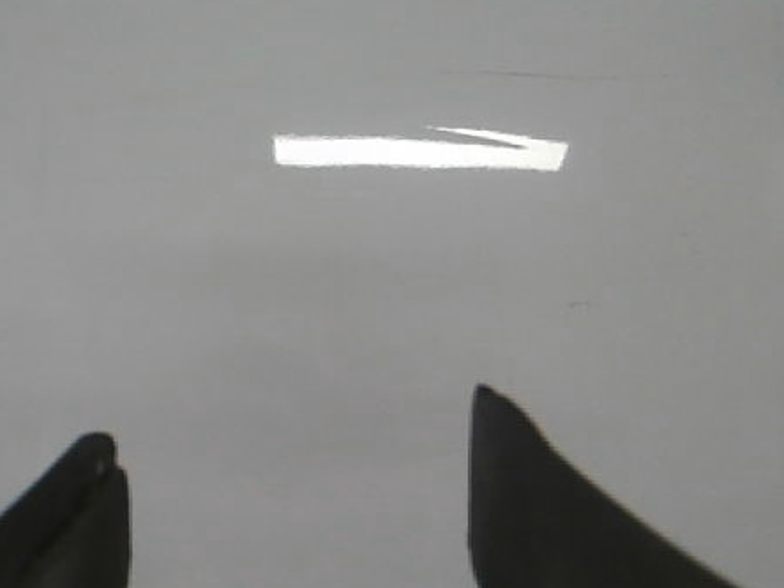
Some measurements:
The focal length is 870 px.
1. Is the board seen at (294, 6) inside 40 cm of the manipulator's finger tips? True or false?
true
